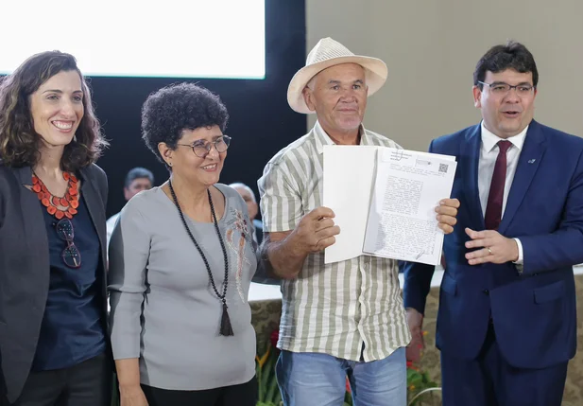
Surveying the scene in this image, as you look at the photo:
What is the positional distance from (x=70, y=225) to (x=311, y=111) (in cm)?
90

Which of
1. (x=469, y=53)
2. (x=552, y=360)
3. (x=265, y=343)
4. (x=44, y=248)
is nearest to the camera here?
(x=44, y=248)

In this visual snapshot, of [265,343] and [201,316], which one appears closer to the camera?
[201,316]

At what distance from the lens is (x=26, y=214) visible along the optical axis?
1747 mm

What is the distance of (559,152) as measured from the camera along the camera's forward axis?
85.8 inches

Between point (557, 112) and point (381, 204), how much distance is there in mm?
3686

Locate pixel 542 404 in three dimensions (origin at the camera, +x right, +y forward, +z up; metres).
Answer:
(0.85, 2.21, -0.68)

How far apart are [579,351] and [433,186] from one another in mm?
1783

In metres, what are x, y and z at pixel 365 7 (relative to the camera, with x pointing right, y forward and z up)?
(0.65, 5.77, 1.73)

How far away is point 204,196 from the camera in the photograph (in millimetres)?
1999

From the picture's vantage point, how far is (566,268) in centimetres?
226

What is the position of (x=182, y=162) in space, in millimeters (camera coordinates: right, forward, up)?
(-319, 1911, 119)

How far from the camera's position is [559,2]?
5016mm

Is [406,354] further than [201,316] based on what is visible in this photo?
Yes

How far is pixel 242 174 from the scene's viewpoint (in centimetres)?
599

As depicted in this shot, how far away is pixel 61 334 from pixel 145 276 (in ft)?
0.90

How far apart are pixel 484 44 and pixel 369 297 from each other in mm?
4042

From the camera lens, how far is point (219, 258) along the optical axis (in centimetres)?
192

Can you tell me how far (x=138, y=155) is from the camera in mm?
5770

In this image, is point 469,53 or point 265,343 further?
point 469,53

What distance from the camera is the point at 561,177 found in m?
2.15

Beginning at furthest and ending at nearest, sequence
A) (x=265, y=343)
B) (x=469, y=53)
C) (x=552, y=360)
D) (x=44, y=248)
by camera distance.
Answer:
(x=469, y=53) > (x=265, y=343) > (x=552, y=360) > (x=44, y=248)

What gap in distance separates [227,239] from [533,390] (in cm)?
116
